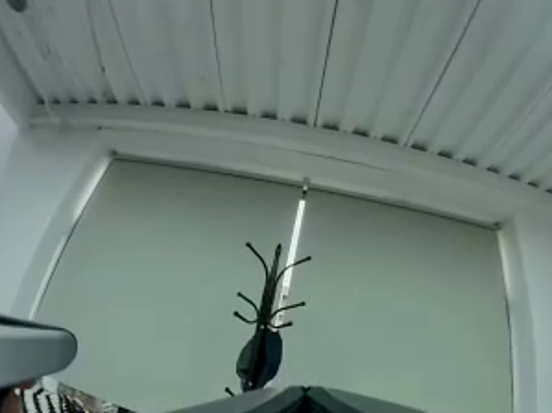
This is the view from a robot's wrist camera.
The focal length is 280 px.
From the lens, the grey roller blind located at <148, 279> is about 1.684 metres away.
